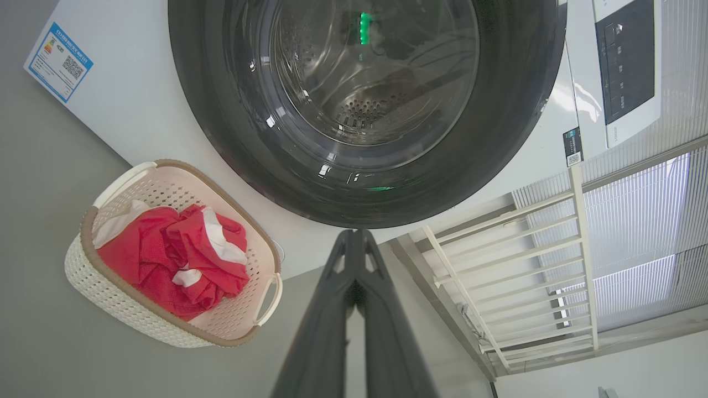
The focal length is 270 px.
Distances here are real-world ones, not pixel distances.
The Euclidean distance from the spot at pixel column 458, row 264 to the spot at pixel column 94, row 350 measures 199.5 cm.
The depth of the spot at pixel column 629, row 230 minus the depth of the spot at pixel column 451, row 184 comes out to 135.8 cm.
The distance from the camera to the spot at pixel column 458, row 264 exceeds that to the spot at pixel column 206, row 291 by 153.9 cm.
The vector from the spot at pixel column 206, row 291 to the spot at pixel column 461, row 352 has a length of 226.7 cm.
The spot at pixel column 451, row 184 and the spot at pixel column 629, row 230 are 219.8 cm apart.
